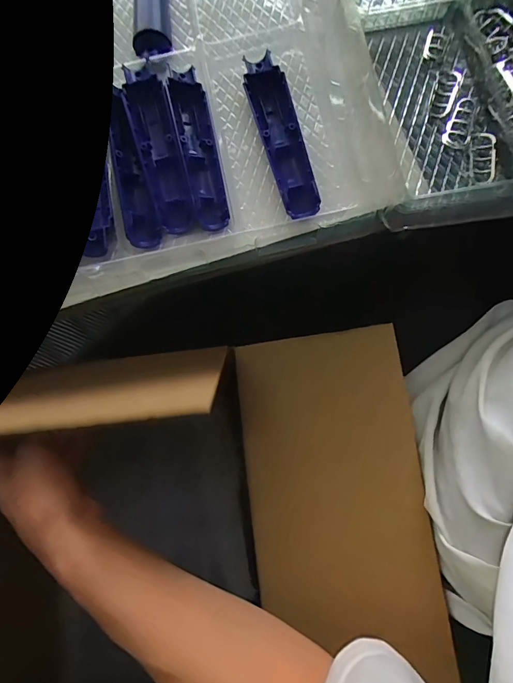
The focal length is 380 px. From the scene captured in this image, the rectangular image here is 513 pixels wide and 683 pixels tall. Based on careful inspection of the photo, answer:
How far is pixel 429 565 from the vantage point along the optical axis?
0.422m

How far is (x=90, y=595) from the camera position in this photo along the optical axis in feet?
0.936

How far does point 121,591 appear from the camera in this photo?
0.290m

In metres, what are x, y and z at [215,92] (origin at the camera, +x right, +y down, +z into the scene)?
(-0.041, -0.250, 0.379)

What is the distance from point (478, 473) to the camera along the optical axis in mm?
303

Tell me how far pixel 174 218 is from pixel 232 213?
2.09 inches

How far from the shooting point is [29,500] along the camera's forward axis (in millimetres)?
293

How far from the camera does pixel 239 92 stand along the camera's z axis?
376 millimetres

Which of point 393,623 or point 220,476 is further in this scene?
point 220,476

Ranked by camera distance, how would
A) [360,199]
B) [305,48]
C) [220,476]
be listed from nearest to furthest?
[360,199]
[305,48]
[220,476]

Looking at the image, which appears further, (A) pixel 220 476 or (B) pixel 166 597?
(A) pixel 220 476

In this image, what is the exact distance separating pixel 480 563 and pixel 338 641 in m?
0.198

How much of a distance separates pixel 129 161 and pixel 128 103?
6.0 centimetres

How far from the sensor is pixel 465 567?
31.2cm

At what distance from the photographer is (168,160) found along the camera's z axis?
1.150 ft

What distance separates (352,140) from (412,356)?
0.249 metres

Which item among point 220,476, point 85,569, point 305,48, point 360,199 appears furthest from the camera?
point 220,476

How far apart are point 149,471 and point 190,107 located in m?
0.540

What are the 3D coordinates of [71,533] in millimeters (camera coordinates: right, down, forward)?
(-144, 150, 294)

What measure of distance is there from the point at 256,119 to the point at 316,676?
1.565 ft

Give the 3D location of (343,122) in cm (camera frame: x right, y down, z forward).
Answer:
(7.8, -19.8, 34.1)

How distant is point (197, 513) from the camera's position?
24.89 inches
